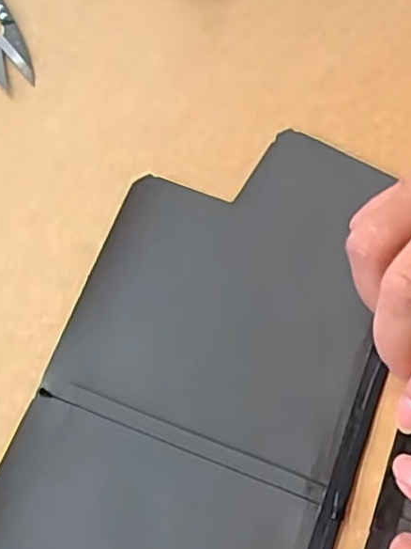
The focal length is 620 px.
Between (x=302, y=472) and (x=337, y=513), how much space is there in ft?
0.063

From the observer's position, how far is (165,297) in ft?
0.889

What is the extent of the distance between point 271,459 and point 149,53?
0.657 ft

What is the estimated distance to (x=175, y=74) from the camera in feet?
0.997

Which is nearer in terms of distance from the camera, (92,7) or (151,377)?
(151,377)

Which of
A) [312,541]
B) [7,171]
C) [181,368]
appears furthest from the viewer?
[7,171]

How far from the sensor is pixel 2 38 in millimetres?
308

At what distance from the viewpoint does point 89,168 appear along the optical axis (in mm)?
289

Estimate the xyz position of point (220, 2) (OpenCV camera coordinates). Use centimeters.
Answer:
(0.8, -13.9, 32.0)

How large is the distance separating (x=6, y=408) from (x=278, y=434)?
0.111 metres

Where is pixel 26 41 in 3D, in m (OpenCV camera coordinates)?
(-0.089, -0.116, 0.310)

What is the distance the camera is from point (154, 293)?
0.892ft

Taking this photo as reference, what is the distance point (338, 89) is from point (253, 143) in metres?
0.051

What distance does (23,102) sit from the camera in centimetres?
30.0

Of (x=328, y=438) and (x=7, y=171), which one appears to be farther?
(x=7, y=171)

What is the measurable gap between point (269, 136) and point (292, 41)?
0.058 m

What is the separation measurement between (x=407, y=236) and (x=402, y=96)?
0.103 metres

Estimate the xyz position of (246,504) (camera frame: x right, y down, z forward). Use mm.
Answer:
(16, 89, 243)

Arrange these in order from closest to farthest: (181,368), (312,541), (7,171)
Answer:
(312,541) < (181,368) < (7,171)

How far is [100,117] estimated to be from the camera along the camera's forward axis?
0.976 ft

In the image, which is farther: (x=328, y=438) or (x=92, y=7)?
(x=92, y=7)

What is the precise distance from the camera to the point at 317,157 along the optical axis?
0.287 meters

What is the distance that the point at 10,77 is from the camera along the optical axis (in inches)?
11.92
